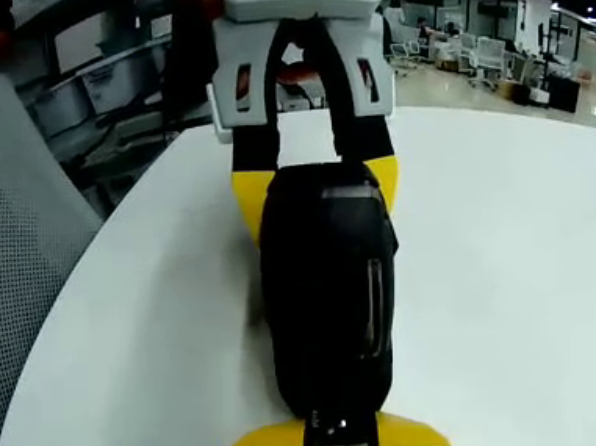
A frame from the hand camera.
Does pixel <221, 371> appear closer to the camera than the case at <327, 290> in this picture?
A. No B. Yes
A
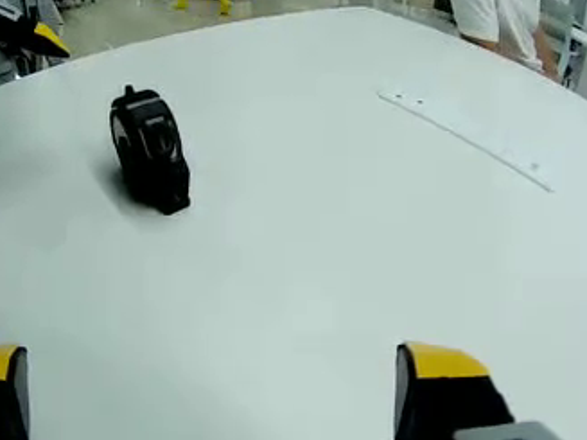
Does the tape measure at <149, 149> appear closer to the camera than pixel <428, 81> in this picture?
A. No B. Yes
B
